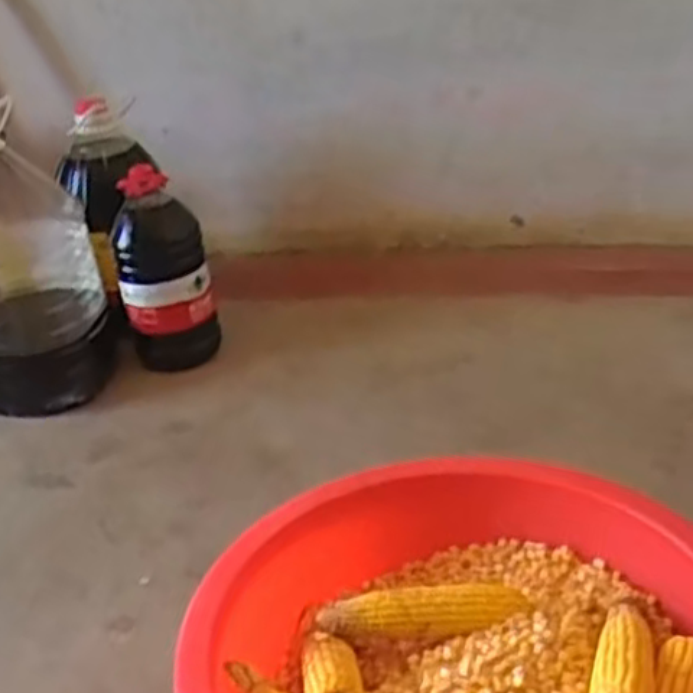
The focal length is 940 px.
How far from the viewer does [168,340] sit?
5.279 ft

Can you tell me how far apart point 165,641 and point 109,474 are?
35.3 cm

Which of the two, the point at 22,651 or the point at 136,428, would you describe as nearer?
the point at 22,651

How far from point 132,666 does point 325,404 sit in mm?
512

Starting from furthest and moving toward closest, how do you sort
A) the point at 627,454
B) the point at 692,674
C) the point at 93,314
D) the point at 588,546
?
the point at 93,314
the point at 627,454
the point at 588,546
the point at 692,674

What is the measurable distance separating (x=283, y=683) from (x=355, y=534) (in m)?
0.186

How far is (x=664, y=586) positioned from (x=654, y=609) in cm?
2.9

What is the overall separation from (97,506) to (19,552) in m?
0.125

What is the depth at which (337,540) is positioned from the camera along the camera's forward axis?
1.043 meters

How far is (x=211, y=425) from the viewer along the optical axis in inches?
55.37

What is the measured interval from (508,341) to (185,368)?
0.547m

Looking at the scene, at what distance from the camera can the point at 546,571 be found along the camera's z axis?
1.009 m

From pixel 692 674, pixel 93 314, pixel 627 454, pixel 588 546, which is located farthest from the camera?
pixel 93 314

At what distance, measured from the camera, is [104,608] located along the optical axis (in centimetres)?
112.3

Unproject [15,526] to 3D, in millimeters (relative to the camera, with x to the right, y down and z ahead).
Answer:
(-459, 248, 1259)

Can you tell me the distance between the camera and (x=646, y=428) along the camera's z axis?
1.375m

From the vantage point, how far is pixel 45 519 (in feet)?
4.172

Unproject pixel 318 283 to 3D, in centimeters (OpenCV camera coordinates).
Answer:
(-5.6, -12.2, 184.1)

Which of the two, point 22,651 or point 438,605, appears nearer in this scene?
point 438,605

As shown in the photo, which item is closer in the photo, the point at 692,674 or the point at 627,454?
the point at 692,674

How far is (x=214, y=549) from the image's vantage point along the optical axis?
1232 mm

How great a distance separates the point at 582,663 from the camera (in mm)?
858

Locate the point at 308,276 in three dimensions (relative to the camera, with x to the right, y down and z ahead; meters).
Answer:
(-0.075, -0.135, 1.833)
